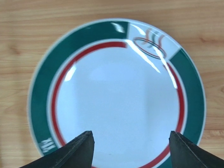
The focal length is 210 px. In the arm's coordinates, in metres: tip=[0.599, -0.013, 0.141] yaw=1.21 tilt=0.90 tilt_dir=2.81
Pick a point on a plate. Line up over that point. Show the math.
Plate: pixel (117, 94)
Where the gripper would land: (135, 128)
Error right in the image ≈ -0.022 m
Error up in the image ≈ 0.042 m
Image right, in the arm's axes = (cos(yaw), sin(yaw)) = (cos(1.21), sin(1.21)) = (0.353, 0.936)
Image up, in the arm's axes = (-sin(yaw), cos(yaw)) = (-0.936, 0.353)
Move = error right × image right + error up × image up = -0.022 × (0.353, 0.936) + 0.042 × (-0.936, 0.353) = (-0.047, -0.006) m
Goal = tip + move = (0.599, -0.013) + (-0.047, -0.006) = (0.552, -0.019) m
Length of the move = √((-0.047)² + (-0.006)²) = 0.047 m
Already lined up (within 0.02 m)? 0.047 ≥ 0.02, so no
